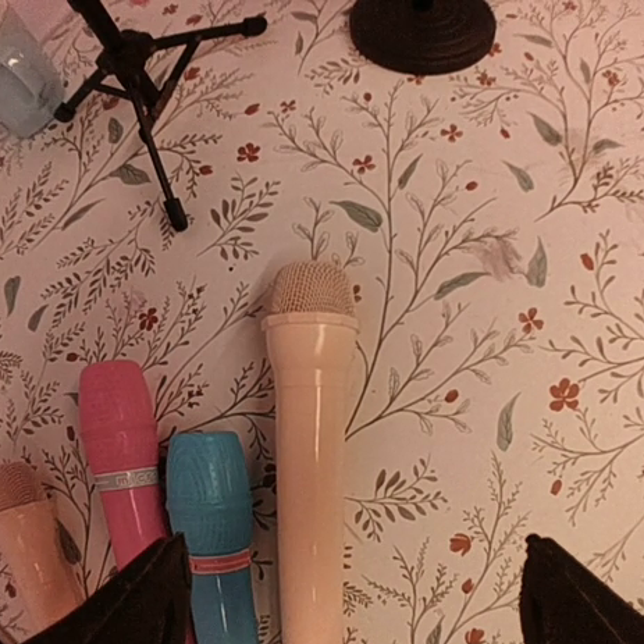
For the long cream microphone seen at [310, 326] to get to the short beige microphone seen at [20, 520], it must be dragged across the image to the left.
To reach the blue plastic microphone seen at [209, 487], the long cream microphone seen at [310, 326] would have to move horizontally in the image, toward the left.
direction to move the short beige microphone seen at [20, 520] to reach the pink plastic microphone seen at [120, 430], left or right: right
